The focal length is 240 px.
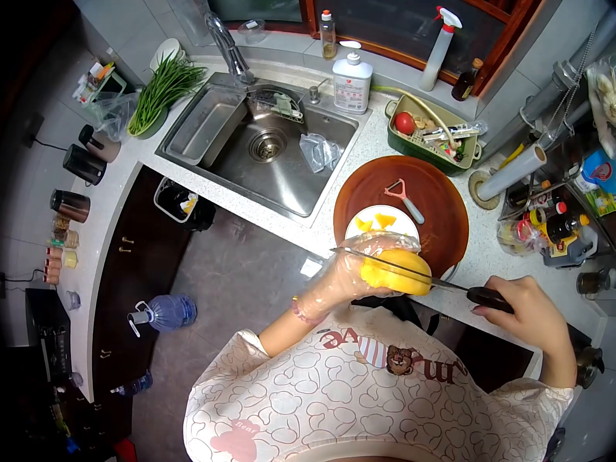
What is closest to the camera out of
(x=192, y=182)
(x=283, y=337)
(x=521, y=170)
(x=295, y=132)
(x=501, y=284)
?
(x=501, y=284)

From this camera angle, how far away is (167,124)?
2.799ft

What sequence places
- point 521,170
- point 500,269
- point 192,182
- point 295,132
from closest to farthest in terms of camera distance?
point 521,170 → point 500,269 → point 192,182 → point 295,132

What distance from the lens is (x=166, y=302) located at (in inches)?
46.87

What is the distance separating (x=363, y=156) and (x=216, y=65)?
2.798 ft

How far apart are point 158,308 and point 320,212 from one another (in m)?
1.150

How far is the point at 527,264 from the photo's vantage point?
0.556m

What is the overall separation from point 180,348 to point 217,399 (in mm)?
1610

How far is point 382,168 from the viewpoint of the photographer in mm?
657

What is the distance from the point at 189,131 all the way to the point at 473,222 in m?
1.178

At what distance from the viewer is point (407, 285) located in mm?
255

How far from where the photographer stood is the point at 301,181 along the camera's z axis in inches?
37.48

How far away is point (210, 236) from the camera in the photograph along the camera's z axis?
5.048ft

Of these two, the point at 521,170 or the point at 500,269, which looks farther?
the point at 500,269

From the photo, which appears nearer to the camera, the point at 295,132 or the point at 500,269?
the point at 500,269

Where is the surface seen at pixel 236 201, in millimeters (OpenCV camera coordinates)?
(-227, -92, 725)

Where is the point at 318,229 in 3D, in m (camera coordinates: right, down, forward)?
(0.031, -0.003, 0.679)

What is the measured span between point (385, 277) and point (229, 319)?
1412mm

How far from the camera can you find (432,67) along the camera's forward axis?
49.0cm

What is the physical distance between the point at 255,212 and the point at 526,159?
794 mm

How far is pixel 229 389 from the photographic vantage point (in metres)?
0.198

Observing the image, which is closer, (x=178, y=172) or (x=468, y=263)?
(x=468, y=263)

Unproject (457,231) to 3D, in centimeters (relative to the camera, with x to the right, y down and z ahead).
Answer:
(43.1, 0.0, 58.7)
